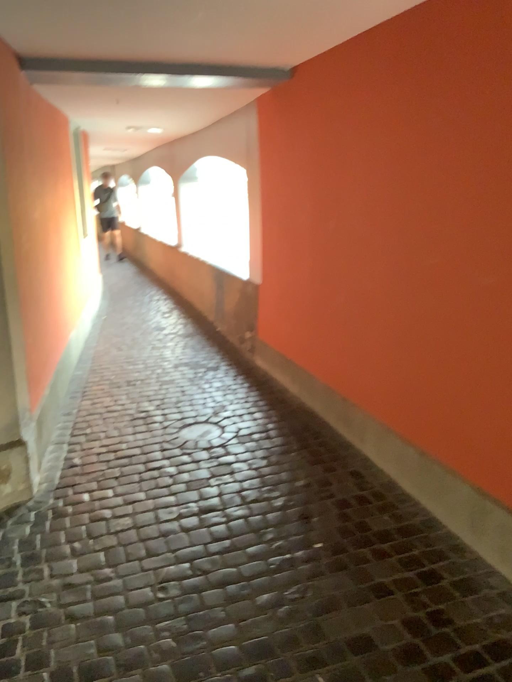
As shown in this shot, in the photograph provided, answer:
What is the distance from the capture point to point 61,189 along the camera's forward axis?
14.2 feet

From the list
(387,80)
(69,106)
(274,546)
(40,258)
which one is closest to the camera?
(274,546)

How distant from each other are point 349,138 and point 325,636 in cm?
226

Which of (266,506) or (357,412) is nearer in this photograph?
(266,506)

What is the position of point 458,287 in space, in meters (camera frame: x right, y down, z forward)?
(0.79, -0.20, 2.24)

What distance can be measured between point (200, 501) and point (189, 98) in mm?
2913

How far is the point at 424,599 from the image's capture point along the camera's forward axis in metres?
2.01

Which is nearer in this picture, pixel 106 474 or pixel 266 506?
pixel 266 506

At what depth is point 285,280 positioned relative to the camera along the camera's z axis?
3975mm

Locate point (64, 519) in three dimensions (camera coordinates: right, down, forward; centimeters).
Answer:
(-84, 78, 248)

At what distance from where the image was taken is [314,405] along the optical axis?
3.58 metres

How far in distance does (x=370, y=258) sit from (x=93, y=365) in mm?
2531

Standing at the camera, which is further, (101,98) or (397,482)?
(101,98)

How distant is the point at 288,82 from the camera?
3549mm

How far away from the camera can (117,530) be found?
2410mm

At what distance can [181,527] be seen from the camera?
243 centimetres

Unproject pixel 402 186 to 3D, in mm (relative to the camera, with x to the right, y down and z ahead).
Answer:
(641, -672, 2521)

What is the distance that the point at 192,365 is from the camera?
4.50 metres

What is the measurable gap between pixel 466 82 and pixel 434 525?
1.76 meters

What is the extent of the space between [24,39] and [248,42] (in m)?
1.06

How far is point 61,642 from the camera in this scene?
6.07 feet

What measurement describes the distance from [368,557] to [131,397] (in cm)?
211

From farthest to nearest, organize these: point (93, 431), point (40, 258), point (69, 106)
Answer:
point (69, 106)
point (93, 431)
point (40, 258)
